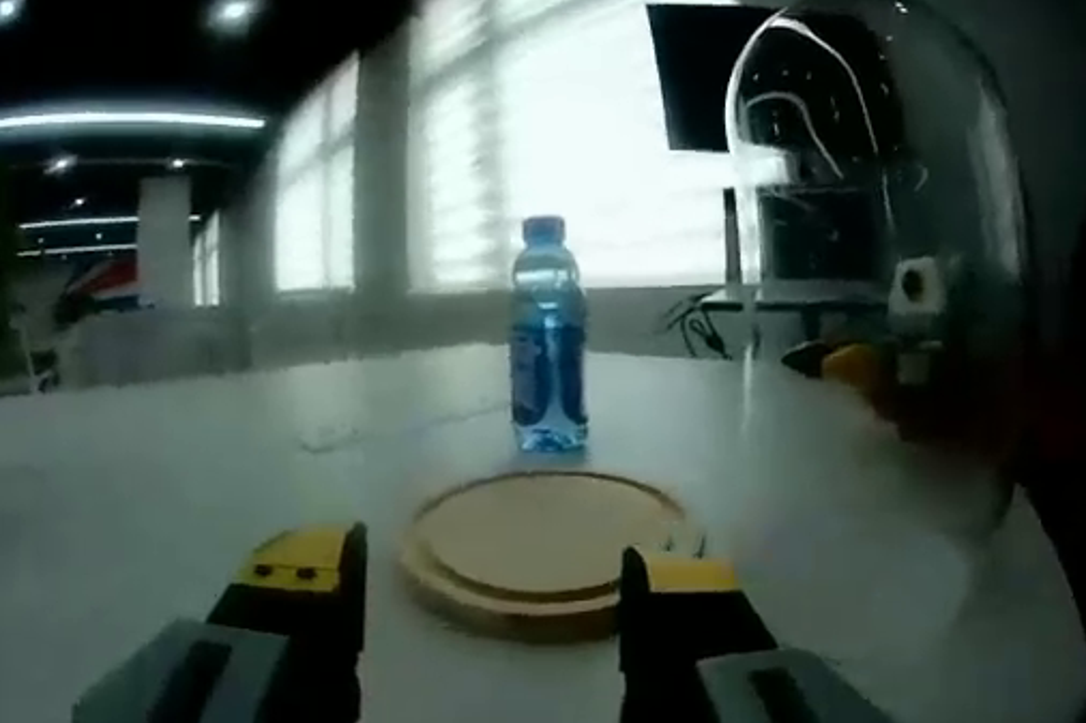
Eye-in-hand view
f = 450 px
A scanner reads this picture one horizontal line at a time, beginning with the top line. Which of the blue Mizone bottle at x=548, y=340 or the dark monitor does it reach first?
Answer: The dark monitor
In a depth map from this camera where larger values mean farther, would the dark monitor have a smaller value than the blue Mizone bottle at x=548, y=340?
Answer: No
